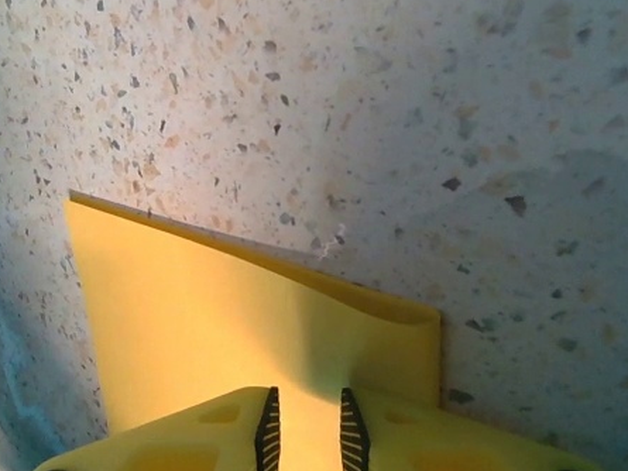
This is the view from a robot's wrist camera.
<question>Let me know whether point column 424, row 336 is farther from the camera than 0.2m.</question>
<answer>nope</answer>
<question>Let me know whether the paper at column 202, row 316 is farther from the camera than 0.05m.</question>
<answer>yep</answer>
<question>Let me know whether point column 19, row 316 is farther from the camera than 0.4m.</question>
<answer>nope</answer>
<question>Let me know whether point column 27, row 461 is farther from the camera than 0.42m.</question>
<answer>nope</answer>
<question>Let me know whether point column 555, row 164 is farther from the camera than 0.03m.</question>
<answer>yep</answer>
